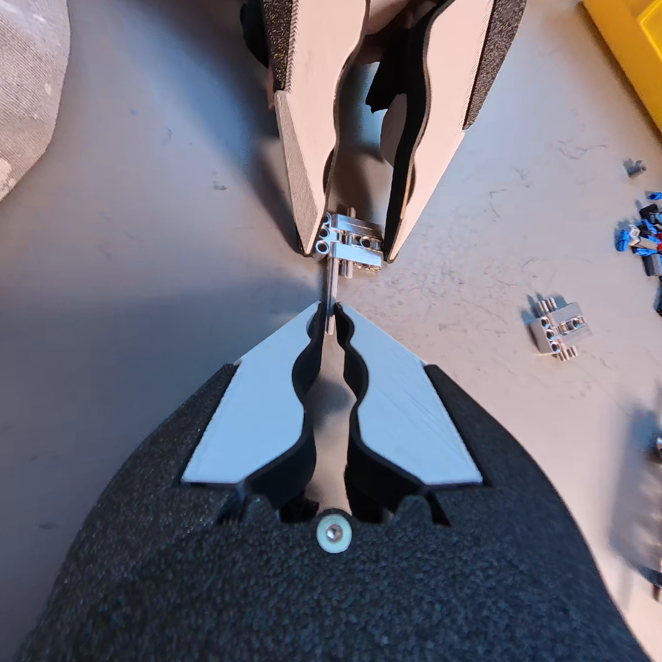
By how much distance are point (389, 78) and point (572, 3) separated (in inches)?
10.84

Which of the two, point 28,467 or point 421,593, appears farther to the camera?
point 28,467

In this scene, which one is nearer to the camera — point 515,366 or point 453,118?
point 453,118

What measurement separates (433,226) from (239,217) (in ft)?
0.37

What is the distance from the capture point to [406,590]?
4.4 centimetres

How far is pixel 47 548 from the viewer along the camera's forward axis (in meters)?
0.11

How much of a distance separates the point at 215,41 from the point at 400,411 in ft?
0.70

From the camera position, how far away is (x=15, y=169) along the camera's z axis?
12.3 centimetres

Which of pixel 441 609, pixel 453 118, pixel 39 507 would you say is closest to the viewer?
pixel 441 609

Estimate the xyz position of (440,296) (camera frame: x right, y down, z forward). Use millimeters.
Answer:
(64, -19, 176)

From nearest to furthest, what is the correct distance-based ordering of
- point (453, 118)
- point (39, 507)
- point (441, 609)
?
point (441, 609), point (39, 507), point (453, 118)

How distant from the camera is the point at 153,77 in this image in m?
0.16

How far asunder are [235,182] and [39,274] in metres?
0.09

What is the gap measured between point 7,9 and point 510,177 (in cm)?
25.7

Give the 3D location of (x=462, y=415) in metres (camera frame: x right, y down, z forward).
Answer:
(0.034, 0.022, 0.078)

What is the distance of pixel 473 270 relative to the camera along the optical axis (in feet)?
0.61

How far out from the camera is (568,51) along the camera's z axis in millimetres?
257

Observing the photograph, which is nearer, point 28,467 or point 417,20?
point 28,467

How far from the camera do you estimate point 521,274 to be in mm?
196

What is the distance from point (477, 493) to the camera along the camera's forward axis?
0.06 meters

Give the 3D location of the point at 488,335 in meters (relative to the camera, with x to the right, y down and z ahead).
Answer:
(0.094, 0.003, 0.179)

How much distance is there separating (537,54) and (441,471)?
13.32 inches

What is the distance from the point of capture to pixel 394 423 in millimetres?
76
